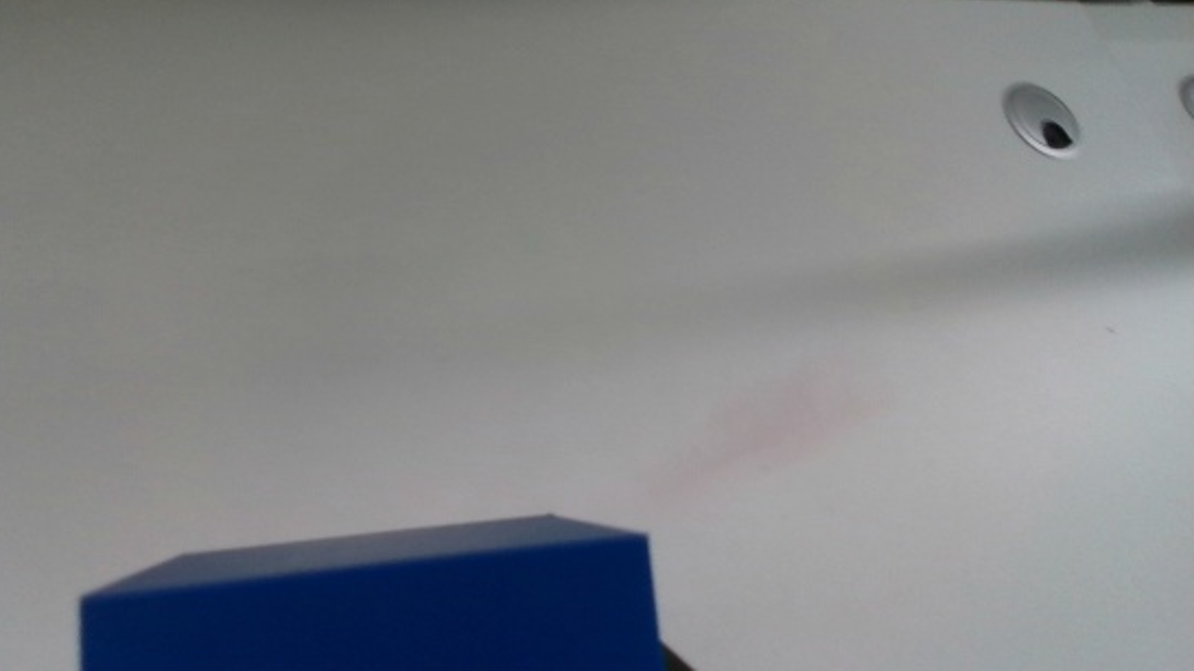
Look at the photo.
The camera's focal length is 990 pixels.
<question>how far away is the blue cube located at (501, 595) from the round grey grommet located at (1042, 116)
A rough figure will do. Reply in plain English.</question>
<answer>The real-world distance between the round grey grommet located at (1042, 116) and the blue cube located at (501, 595) is approximately 42 cm.</answer>
<question>how wide the round grey grommet located at (1042, 116) is? A rough figure will do. Reply in plain English.</question>
<answer>For the round grey grommet located at (1042, 116), the width is 4 cm.</answer>
<question>For this image, determine the depth of the blue cube located at (501, 595). A rough figure will do. Reply in plain English.</question>
<answer>The distance from the camera to the blue cube located at (501, 595) is 9 cm.</answer>
